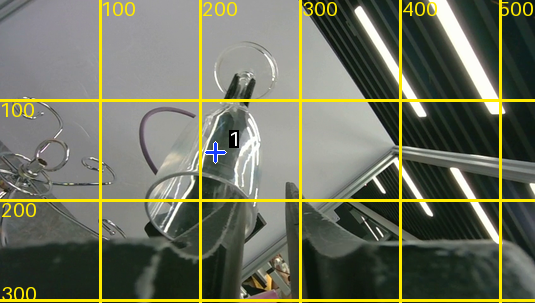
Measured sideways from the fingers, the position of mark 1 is 3 centimetres left.
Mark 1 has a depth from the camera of 15 centimetres.
